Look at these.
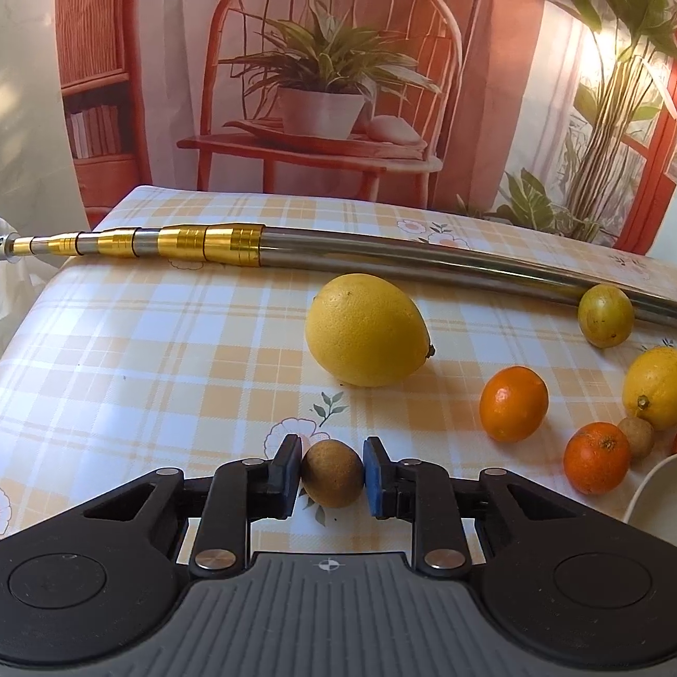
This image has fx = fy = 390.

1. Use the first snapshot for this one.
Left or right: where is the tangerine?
Right
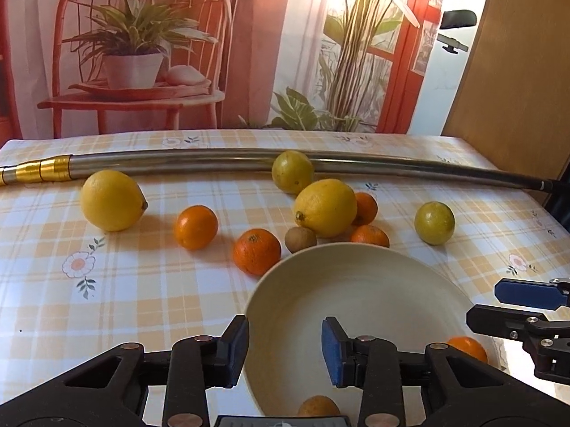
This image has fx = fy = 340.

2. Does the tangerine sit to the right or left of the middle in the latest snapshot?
Left
